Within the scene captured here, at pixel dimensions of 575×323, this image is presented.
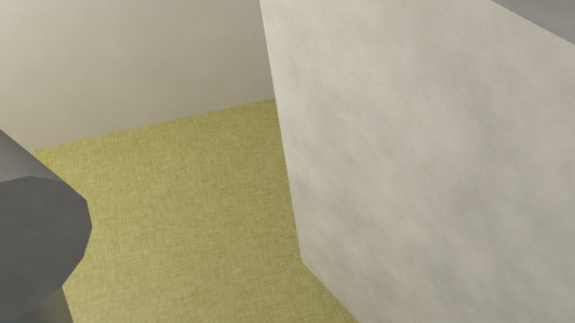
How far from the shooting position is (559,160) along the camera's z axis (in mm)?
282

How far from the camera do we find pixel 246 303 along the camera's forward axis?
73.7cm

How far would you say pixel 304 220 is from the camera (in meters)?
0.67

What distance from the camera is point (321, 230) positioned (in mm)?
641

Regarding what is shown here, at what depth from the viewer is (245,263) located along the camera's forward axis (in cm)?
77.9

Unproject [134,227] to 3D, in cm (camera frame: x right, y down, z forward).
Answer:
(-21.6, 9.5, 84.3)

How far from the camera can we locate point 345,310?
0.71 metres

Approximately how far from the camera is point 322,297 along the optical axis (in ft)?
2.39

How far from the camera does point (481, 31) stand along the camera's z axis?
0.29m

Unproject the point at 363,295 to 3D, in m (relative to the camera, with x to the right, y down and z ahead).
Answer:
(0.087, 0.153, 0.635)

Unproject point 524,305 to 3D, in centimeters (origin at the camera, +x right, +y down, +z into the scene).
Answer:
(16.5, 10.0, 37.4)

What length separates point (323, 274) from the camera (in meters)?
0.72
